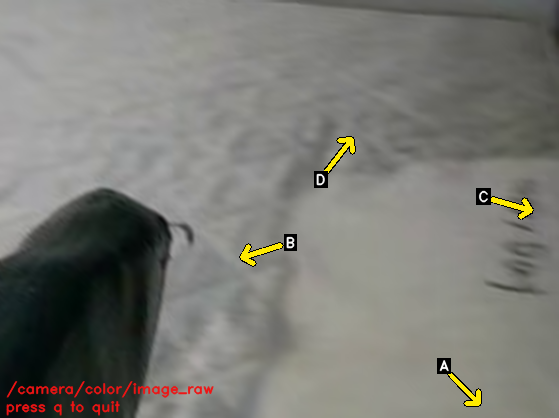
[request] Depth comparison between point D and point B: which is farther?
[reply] It's point D.
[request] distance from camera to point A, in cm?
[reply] About 39.0 cm from the camera.
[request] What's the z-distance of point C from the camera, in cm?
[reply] Its depth is about 54.3 cm.
